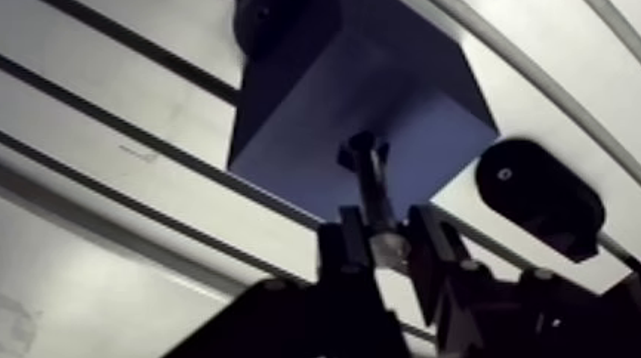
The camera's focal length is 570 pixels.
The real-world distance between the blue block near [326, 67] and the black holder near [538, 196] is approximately 168 mm.
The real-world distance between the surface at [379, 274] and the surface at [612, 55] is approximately 199 mm.
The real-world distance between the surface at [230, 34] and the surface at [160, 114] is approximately 59 mm.
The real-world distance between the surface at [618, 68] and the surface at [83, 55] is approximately 271 mm.
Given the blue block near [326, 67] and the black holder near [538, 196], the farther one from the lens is the black holder.
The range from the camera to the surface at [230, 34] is 252 mm.
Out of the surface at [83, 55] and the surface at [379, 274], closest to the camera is the surface at [83, 55].
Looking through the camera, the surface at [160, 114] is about 280 mm away.
